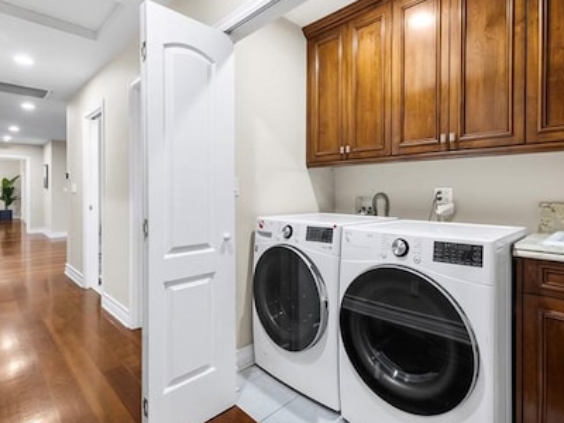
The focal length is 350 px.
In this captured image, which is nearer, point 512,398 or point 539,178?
point 512,398

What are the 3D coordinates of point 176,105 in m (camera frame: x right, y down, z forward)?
(-0.48, -0.50, 1.63)

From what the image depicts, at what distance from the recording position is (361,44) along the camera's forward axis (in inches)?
87.2

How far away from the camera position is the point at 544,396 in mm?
1335

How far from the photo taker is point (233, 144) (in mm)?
1896

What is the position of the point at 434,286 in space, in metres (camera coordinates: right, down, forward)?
(0.60, 0.29, 1.35)

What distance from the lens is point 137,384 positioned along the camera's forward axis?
2217mm

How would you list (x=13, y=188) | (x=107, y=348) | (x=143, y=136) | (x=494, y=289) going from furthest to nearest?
(x=13, y=188) > (x=107, y=348) > (x=143, y=136) > (x=494, y=289)

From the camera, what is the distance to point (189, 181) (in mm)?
1703

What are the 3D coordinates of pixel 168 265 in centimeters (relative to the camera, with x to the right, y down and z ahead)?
(-50, 24, 162)

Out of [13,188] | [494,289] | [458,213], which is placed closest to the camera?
[494,289]

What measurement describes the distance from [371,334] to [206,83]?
1448 millimetres

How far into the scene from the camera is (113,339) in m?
2.87

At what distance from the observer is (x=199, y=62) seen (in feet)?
5.61

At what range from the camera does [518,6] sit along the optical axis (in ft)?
4.96

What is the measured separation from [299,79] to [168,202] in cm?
146

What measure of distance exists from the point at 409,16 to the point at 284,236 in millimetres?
1476

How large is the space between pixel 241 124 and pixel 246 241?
0.74 m

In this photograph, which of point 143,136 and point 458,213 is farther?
point 458,213

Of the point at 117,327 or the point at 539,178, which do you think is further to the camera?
the point at 117,327

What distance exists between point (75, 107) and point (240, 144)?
3.58 m

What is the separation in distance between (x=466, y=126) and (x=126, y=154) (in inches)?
107

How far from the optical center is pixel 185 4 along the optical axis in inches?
92.3
